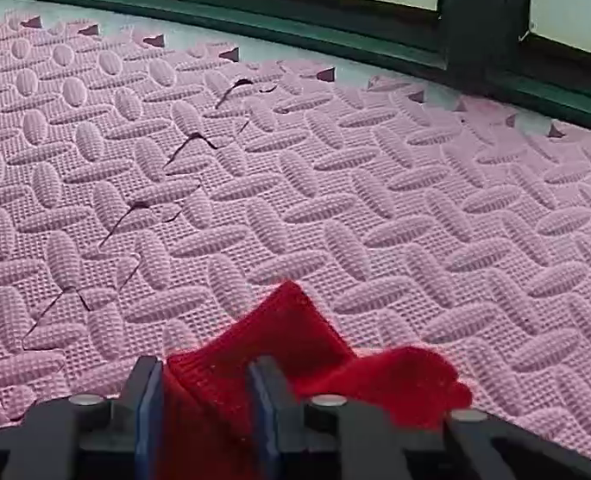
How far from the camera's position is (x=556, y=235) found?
0.275 m

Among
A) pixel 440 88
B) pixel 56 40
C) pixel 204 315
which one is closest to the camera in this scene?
pixel 204 315

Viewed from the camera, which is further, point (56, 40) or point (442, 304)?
point (56, 40)

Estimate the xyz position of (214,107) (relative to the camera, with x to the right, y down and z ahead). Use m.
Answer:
(-0.043, -0.072, 0.341)

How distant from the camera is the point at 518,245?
0.270 meters

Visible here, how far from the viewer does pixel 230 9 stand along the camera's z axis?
0.416 m

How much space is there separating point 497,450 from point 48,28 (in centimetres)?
42.5

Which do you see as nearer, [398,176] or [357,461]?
[357,461]

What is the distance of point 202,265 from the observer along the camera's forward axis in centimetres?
26.2

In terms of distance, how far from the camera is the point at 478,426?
0.090 m

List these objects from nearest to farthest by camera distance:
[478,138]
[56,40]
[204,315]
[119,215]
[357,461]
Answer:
[357,461] < [204,315] < [119,215] < [478,138] < [56,40]

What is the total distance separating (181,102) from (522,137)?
18.7 cm

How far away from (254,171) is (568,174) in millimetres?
159

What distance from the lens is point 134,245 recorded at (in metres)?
0.271

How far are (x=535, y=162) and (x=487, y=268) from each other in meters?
0.082

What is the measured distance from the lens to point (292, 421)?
3.96 inches

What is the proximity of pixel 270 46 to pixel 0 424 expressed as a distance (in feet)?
0.912

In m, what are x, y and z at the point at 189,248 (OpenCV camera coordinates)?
(-0.045, 0.004, 0.268)

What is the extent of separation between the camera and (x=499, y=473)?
7.5cm

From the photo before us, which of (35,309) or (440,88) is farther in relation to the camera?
(440,88)

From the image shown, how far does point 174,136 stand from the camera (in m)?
0.322

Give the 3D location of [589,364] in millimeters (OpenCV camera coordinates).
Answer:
(115, 48, 228)

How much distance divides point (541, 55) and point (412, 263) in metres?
0.193
